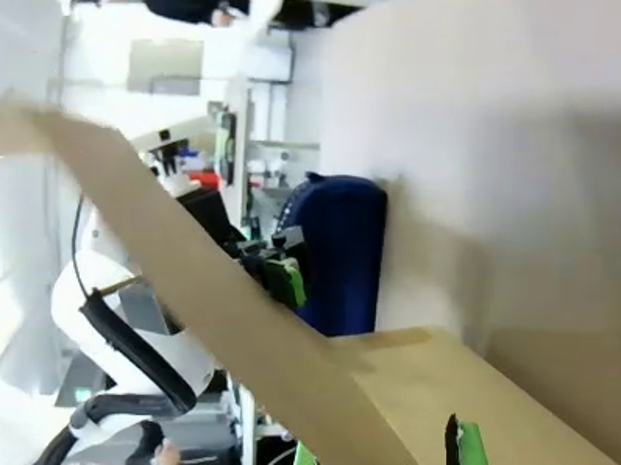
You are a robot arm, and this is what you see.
| point (406, 269) to point (589, 281) dist (millimetres) | 243 |
| estimated depth of point (573, 125) (millimetres) | 273 |
| distance from camera to point (406, 269) (millimetres) | 495 |
